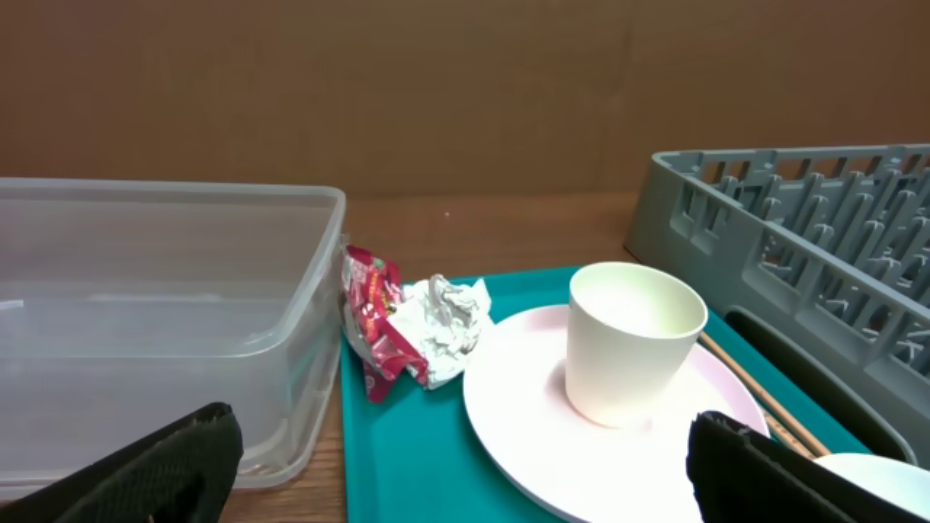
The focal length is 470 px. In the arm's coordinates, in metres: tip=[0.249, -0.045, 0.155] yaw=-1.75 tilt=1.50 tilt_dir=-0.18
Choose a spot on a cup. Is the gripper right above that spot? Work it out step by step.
Cup: pixel (632, 342)
Spot straight below the gripper: below the image
Offset right in the image: about 0.092 m
Offset up in the image: about 0.127 m
Image right, in the arm's axes = (cos(yaw), sin(yaw)) = (cos(-1.75), sin(-1.75)) = (-0.178, -0.984)
Image up, in the arm's axes = (-sin(yaw), cos(yaw)) = (0.984, -0.178)
Move = offset right * image right + offset up * image up = 0.092 * (-0.178, -0.984) + 0.127 * (0.984, -0.178) = (0.109, -0.113) m
Target = tip + move = (0.249, -0.045) + (0.109, -0.113) = (0.358, -0.158) m
Length of the move = sqrt(0.109^2 + (-0.113)^2) = 0.157 m
Lined up (within 0.02 m)? 0.157 >= 0.02, so no
